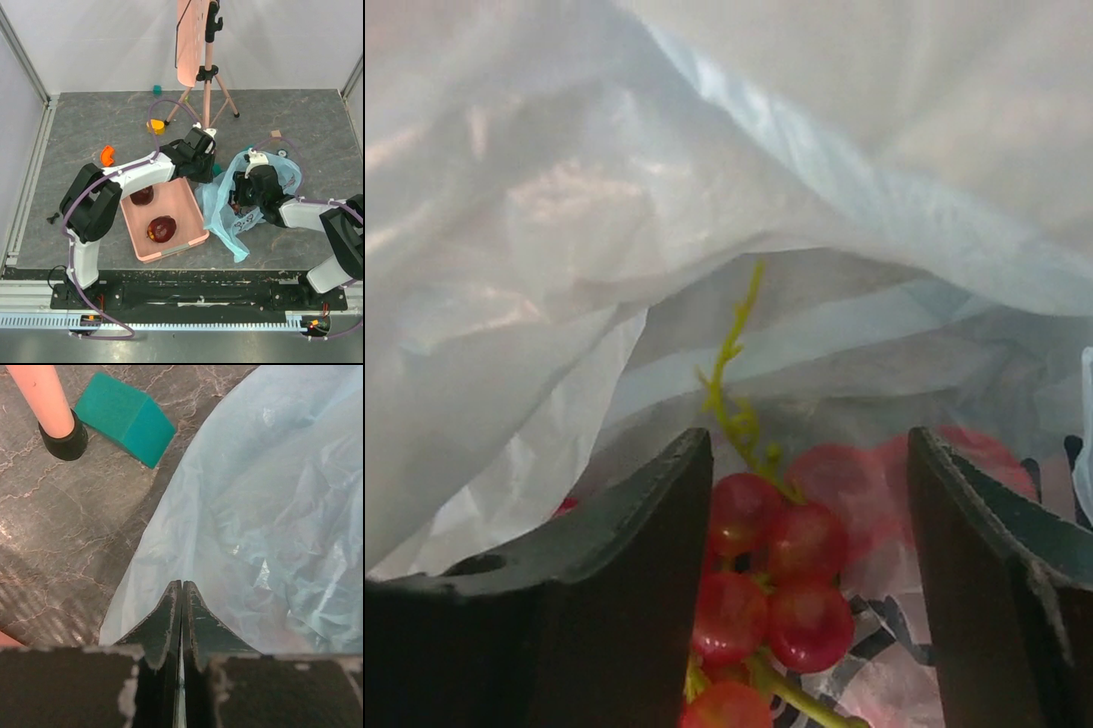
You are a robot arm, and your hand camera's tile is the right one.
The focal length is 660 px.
Query: What is the current distance between the fingertips and the plastic bag at 481,303?
[1] 8 cm
[2] 3 cm
[3] 6 cm
[4] 4 cm
Result: 1
